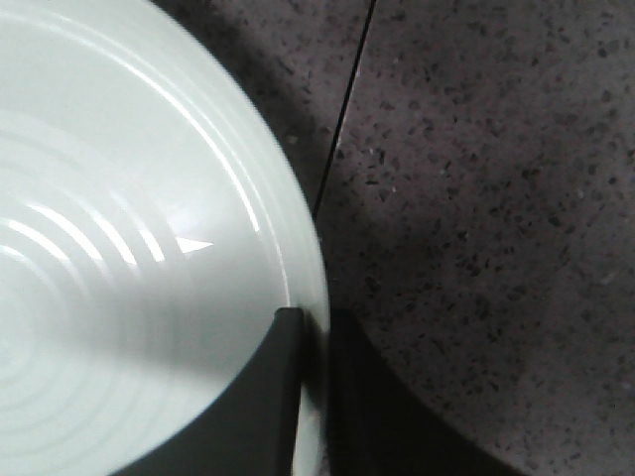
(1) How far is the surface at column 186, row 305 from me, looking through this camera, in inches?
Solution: 5 in
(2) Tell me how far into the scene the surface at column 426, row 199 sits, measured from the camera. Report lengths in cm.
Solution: 14 cm
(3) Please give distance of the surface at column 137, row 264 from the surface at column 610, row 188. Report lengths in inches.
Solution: 5 in
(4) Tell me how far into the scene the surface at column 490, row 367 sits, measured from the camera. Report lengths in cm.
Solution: 14 cm
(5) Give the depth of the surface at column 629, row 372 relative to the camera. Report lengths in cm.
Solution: 14 cm
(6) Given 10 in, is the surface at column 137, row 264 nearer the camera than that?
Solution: Yes
